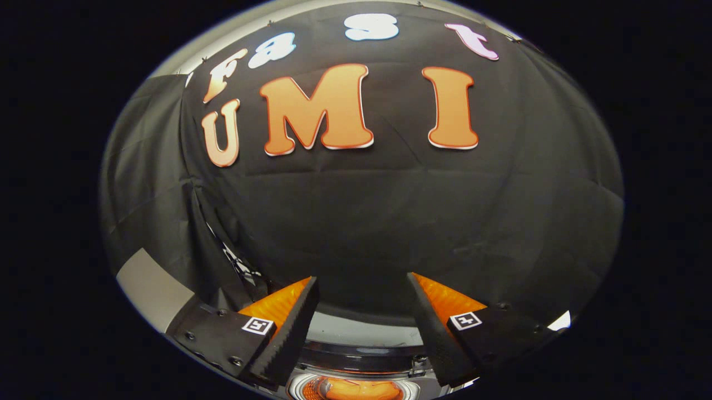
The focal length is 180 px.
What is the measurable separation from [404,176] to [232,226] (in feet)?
3.023

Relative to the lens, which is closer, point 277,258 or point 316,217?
point 316,217

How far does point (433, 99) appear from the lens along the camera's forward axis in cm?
40.7

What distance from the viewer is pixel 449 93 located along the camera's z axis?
38.7 cm

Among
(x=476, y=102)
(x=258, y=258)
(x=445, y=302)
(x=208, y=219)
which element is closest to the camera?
(x=445, y=302)

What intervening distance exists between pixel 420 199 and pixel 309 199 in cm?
36.7

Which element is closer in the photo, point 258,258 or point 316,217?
point 316,217

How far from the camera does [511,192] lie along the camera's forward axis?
463 mm

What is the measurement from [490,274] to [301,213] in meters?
0.889

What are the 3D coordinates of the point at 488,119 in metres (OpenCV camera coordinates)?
(0.402, -0.305, 0.395)

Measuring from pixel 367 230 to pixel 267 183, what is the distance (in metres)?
0.424

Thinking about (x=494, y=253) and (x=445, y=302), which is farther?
(x=494, y=253)

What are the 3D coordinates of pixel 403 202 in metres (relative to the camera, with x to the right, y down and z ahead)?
(0.132, -0.004, 0.549)

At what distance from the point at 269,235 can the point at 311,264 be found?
24.6 cm

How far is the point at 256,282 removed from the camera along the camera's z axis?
0.965 metres

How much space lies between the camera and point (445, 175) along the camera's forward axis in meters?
0.494

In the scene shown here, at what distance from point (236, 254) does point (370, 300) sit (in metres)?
0.835

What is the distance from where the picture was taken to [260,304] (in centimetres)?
8.7

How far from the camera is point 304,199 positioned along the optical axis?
605 millimetres

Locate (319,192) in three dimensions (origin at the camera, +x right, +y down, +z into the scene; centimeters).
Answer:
(-13.8, -4.2, 58.4)

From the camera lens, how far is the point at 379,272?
68.6cm

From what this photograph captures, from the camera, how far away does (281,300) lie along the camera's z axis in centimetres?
9.9

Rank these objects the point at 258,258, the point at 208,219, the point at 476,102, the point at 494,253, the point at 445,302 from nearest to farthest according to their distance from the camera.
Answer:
the point at 445,302 → the point at 476,102 → the point at 494,253 → the point at 208,219 → the point at 258,258
